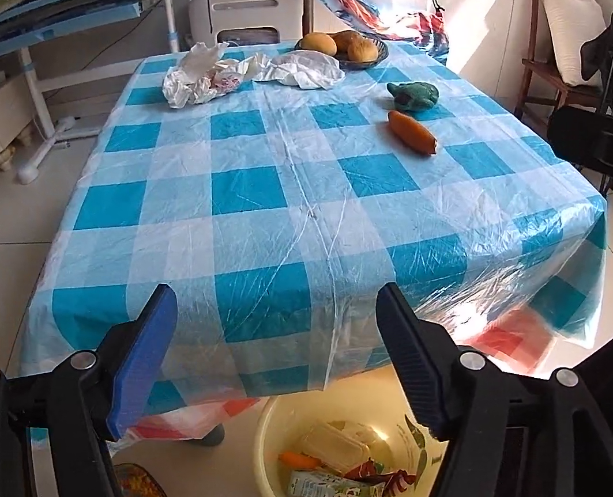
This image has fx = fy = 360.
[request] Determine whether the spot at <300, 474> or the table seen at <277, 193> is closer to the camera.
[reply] the table seen at <277, 193>
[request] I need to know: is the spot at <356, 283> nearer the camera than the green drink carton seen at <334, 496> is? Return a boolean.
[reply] true
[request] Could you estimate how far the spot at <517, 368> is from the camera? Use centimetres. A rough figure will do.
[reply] roughly 41 cm
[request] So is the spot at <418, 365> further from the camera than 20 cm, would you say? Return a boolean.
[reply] false
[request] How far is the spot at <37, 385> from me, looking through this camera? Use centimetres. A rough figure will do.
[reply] roughly 6 cm
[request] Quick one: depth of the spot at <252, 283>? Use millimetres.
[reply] roughly 206 mm
